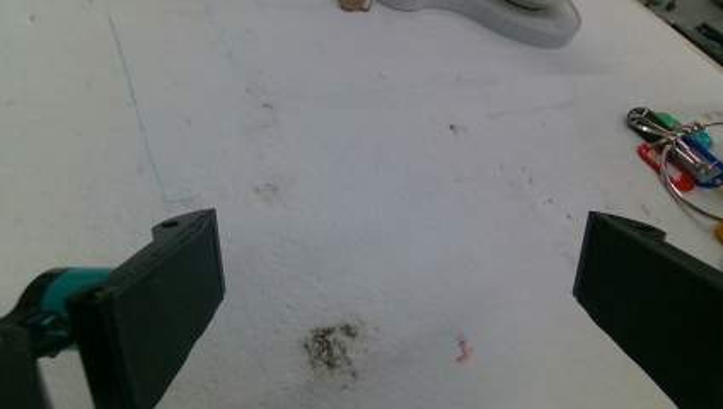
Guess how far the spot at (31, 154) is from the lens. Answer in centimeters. Roughly 14.7 cm.
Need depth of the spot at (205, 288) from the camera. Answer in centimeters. Close to 8.2 cm.
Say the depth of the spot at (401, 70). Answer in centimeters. 25.7 cm or so.
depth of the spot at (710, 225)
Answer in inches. Depth: 10.5 in.
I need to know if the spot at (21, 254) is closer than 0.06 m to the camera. no
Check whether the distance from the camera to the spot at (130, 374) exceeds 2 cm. yes
